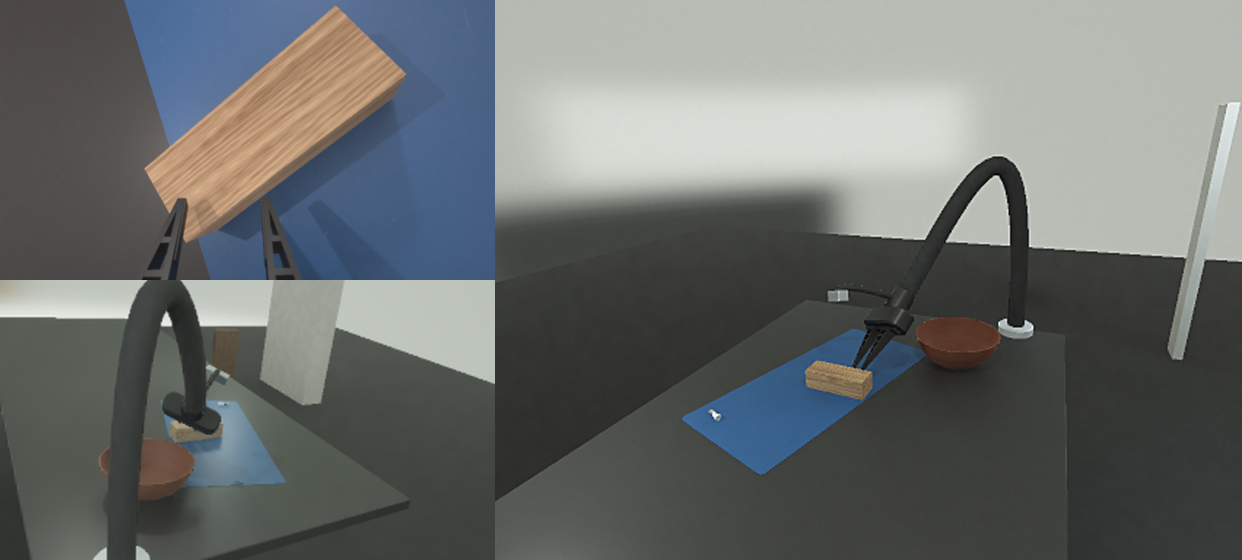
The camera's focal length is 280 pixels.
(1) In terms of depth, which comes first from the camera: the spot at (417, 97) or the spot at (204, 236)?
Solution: The spot at (417, 97).
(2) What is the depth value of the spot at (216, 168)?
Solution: 5.8 inches.
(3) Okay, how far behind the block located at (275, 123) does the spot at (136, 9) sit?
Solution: 3.6 inches.
